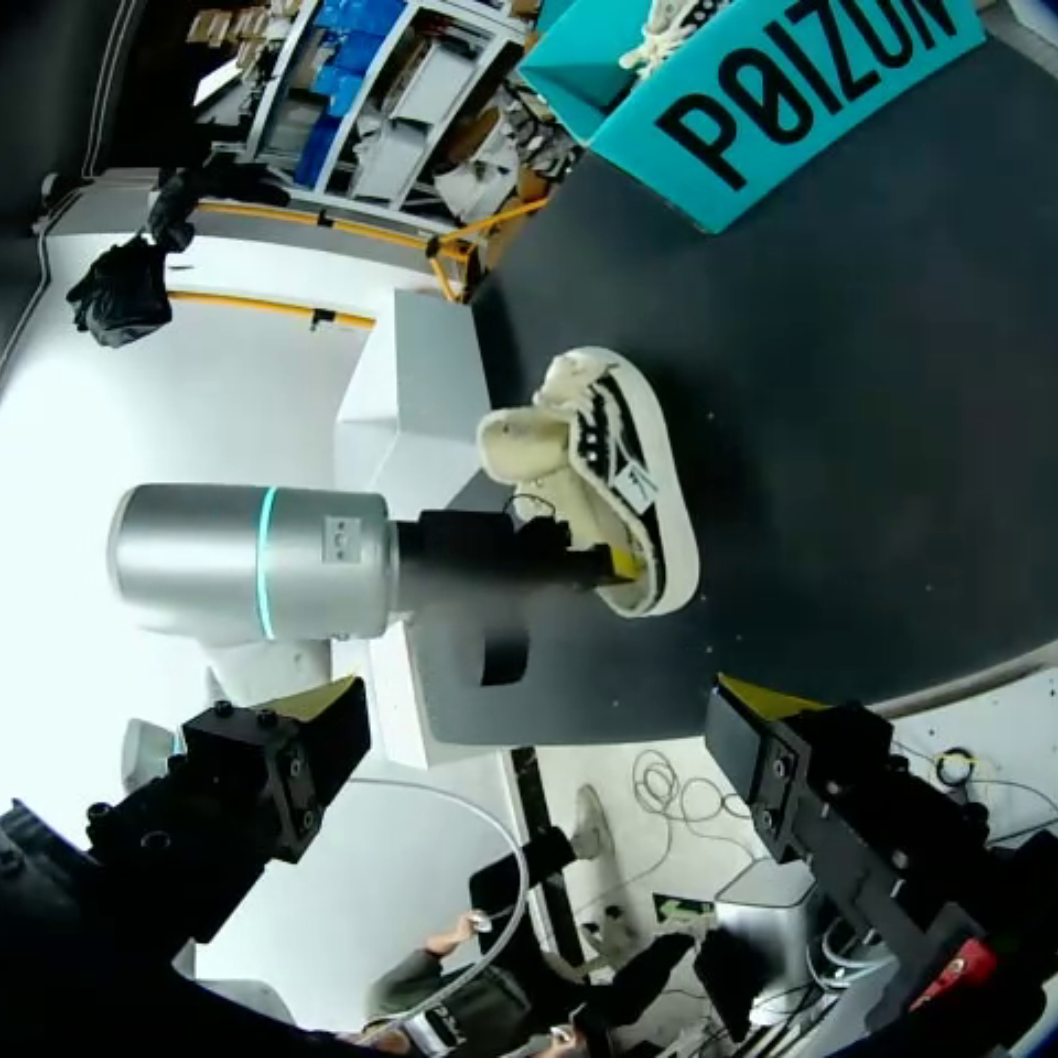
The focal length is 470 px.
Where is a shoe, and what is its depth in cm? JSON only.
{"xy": [605, 479], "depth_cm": 33.7}
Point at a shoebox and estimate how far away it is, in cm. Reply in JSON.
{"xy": [717, 153], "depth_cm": 25.1}
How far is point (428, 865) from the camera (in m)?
1.376
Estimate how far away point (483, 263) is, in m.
2.256
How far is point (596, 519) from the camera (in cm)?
38.9
